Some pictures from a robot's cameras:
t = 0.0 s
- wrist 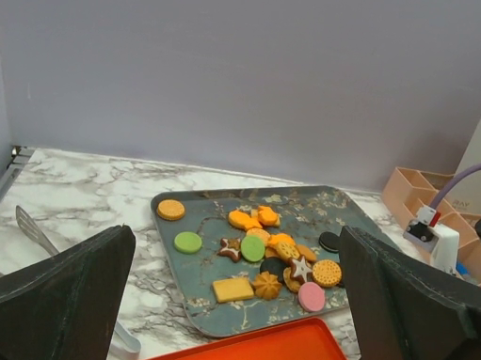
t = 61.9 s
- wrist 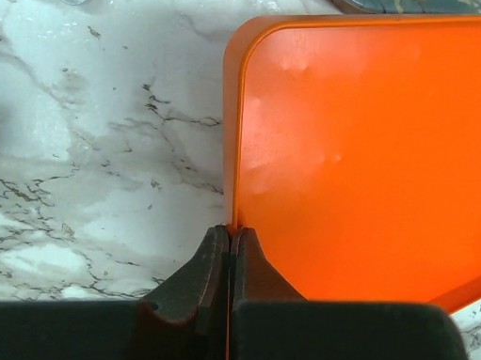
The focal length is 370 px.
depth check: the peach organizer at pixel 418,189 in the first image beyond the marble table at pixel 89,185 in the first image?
Yes
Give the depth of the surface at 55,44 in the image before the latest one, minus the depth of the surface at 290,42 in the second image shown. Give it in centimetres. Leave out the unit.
50.9
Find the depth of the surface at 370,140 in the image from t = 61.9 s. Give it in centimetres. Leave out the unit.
18.3
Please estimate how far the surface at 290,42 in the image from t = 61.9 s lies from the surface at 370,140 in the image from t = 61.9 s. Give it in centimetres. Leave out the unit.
6.8
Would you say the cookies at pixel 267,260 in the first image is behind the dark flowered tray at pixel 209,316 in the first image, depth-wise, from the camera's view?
Yes
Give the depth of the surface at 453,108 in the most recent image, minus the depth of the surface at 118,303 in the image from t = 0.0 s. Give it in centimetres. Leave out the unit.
5.8
